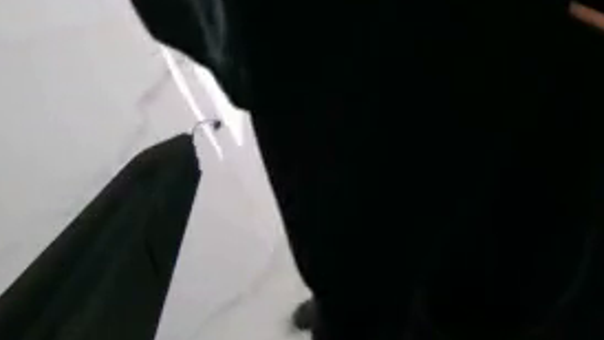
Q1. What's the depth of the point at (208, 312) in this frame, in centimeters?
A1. About 109.6 cm from the camera.

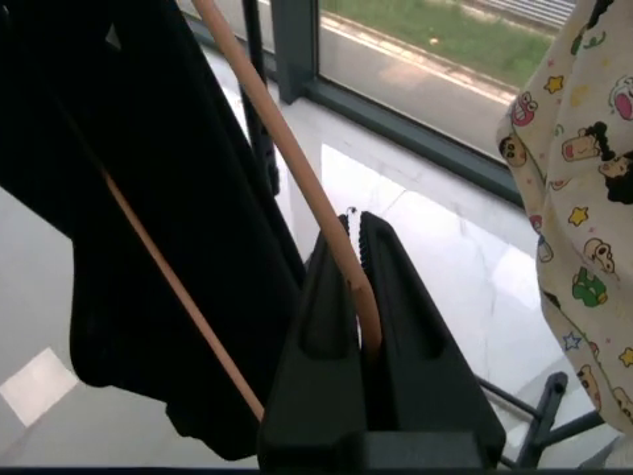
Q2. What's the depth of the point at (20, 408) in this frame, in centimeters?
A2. About 97.5 cm from the camera.

